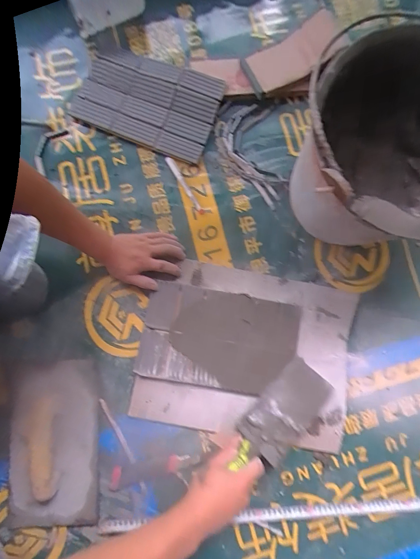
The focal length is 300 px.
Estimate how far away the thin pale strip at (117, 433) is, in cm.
58.4
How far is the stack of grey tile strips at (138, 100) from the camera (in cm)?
65.7
